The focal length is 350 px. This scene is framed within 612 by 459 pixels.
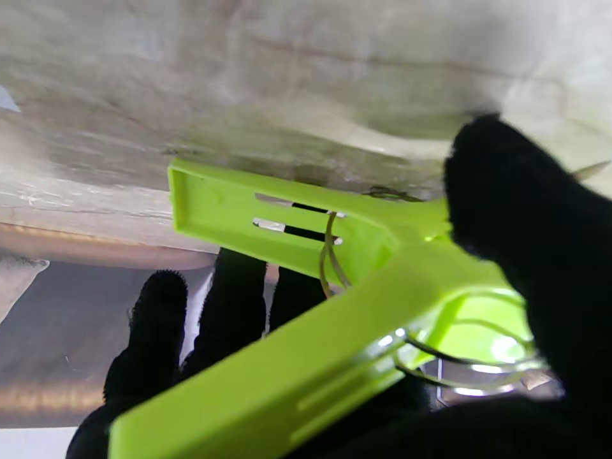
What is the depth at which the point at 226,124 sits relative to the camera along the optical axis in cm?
8.8

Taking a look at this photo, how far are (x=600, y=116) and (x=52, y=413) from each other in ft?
1.626

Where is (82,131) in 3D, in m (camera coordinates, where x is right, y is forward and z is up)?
(-0.068, 0.099, 0.030)

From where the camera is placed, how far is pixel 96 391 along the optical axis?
1.248 feet

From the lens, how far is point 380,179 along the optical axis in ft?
0.395

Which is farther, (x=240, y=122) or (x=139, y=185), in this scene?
(x=139, y=185)

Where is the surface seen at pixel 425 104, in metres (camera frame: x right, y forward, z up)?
(0.024, 0.075, 0.026)

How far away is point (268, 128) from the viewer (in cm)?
8.9

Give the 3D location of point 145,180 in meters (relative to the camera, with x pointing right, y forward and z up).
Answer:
(-0.070, 0.146, 0.022)

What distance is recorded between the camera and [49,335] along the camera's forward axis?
375 millimetres

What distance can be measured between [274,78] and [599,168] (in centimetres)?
9.0

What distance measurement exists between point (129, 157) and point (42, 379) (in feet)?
1.272

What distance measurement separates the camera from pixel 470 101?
2.88 inches

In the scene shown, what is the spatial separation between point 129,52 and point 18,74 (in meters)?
0.032

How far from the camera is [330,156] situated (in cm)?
10.5

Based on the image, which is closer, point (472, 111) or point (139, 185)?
point (472, 111)

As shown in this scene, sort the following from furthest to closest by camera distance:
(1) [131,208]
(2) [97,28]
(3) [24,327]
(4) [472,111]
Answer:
(3) [24,327] > (1) [131,208] > (4) [472,111] > (2) [97,28]

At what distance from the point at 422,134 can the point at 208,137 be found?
57 mm

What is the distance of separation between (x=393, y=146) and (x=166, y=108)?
0.059 meters

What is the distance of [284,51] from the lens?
0.200 feet

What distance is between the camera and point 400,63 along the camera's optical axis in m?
0.063

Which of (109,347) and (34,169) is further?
(109,347)

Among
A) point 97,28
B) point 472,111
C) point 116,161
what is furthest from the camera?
point 116,161
